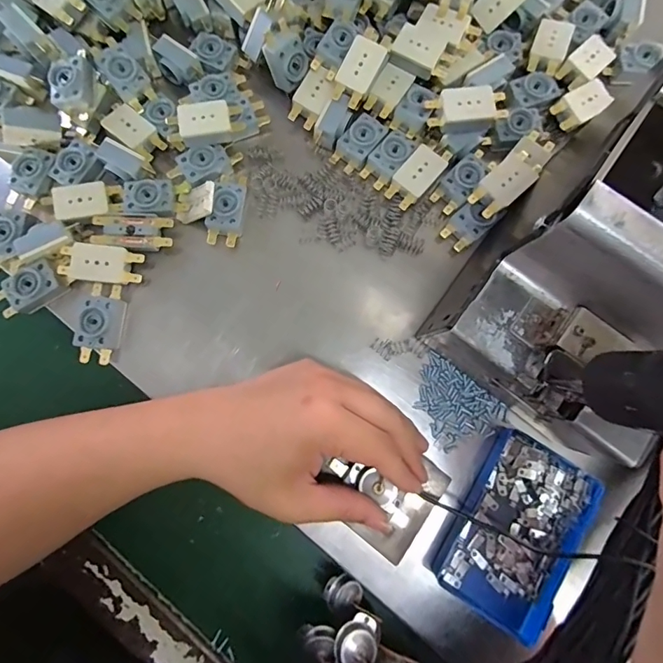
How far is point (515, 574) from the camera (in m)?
0.276
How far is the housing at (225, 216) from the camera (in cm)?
32.8
